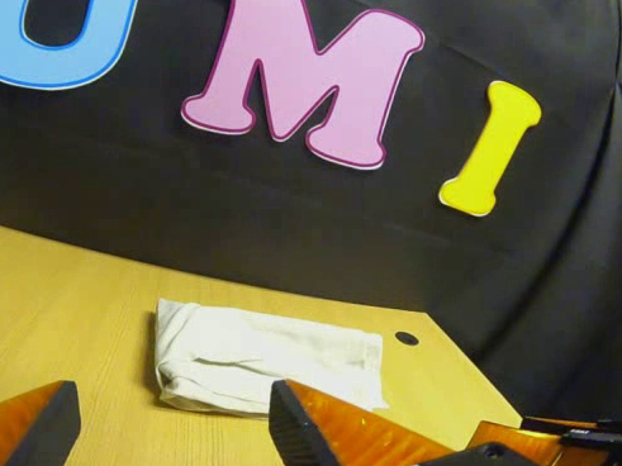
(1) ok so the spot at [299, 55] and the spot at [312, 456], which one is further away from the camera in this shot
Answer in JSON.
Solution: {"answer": "spot at [299, 55]"}
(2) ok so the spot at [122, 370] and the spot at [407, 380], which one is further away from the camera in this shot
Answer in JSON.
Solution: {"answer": "spot at [407, 380]"}
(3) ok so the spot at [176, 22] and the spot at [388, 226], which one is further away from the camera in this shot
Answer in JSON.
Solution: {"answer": "spot at [388, 226]"}
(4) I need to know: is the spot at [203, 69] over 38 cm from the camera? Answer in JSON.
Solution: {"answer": true}
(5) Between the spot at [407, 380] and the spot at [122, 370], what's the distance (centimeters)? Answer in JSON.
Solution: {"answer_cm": 47}
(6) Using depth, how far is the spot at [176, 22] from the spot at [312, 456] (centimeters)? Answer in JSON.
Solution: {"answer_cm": 62}
